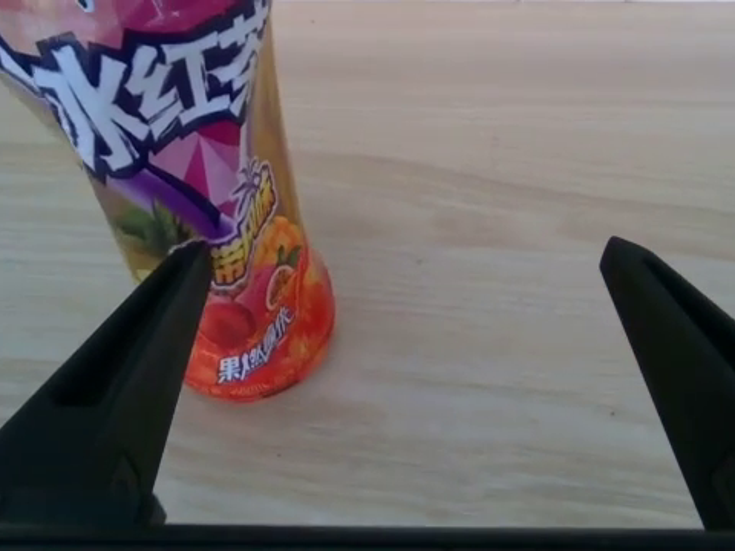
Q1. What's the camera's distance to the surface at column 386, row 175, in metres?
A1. 0.263 metres, roughly.

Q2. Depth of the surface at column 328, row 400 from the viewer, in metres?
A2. Approximately 0.178 metres.

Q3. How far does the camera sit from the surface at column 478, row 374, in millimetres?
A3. About 182 millimetres.

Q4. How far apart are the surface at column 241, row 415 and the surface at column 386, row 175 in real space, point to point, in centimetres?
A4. That's roughly 14.6 centimetres.

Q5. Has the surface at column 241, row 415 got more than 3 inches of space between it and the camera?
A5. Yep

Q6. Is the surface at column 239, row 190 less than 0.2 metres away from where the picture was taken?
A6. Yep

